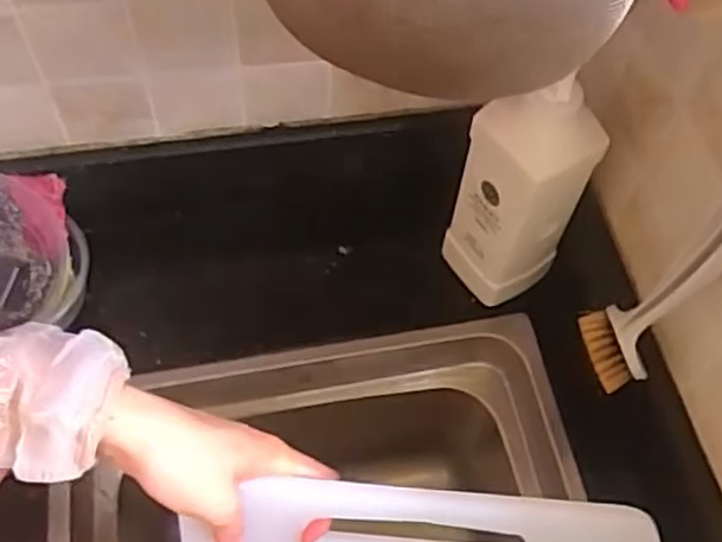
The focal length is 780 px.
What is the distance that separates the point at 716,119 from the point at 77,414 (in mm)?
424

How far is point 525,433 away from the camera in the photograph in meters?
0.74

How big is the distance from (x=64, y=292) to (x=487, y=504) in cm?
39.2

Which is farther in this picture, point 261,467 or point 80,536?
point 80,536

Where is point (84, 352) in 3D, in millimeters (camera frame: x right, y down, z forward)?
(-153, 45, 440)

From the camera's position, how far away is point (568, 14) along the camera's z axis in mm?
313

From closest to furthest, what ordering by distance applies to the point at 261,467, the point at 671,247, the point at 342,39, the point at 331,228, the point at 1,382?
the point at 342,39
the point at 1,382
the point at 261,467
the point at 671,247
the point at 331,228

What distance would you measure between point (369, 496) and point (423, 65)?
0.26 meters

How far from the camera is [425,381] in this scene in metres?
0.73

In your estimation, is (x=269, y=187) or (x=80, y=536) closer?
(x=80, y=536)

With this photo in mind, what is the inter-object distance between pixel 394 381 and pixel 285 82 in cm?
28.8

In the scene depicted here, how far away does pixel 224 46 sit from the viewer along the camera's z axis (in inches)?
23.12

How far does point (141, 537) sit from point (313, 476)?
33.5 centimetres

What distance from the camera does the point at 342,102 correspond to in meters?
0.68

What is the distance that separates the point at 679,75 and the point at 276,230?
0.39 m

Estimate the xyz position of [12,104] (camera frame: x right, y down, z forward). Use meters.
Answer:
(-0.273, -0.130, 0.619)

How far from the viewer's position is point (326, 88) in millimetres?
653

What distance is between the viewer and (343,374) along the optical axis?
2.353ft

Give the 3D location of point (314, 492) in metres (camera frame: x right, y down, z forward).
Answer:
(-0.027, 0.133, 0.475)

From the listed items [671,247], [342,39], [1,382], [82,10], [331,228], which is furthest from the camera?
[331,228]

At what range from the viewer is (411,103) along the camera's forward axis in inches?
27.74

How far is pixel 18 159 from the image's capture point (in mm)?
664

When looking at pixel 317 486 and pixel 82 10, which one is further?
pixel 82 10
